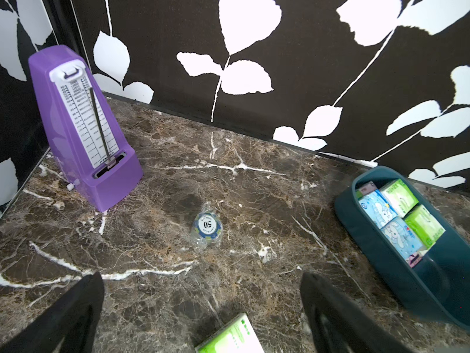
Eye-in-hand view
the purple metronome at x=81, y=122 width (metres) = 0.09
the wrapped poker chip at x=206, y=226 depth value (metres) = 0.28
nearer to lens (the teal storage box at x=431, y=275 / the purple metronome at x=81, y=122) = purple metronome
